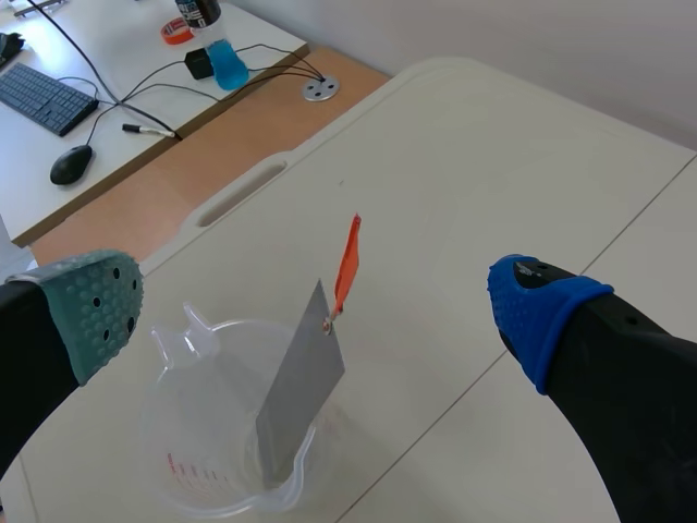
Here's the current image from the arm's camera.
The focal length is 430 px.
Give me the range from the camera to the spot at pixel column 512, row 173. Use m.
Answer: About 0.360 m from the camera.
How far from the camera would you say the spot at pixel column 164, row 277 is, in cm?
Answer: It's roughly 36.9 cm from the lens.
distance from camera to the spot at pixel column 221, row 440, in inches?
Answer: About 10.5 in.
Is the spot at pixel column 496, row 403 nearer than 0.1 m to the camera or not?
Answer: no
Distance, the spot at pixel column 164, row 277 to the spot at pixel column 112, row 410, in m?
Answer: I'd say 0.112 m.
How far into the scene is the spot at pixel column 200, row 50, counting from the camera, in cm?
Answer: Depth: 89.4 cm.
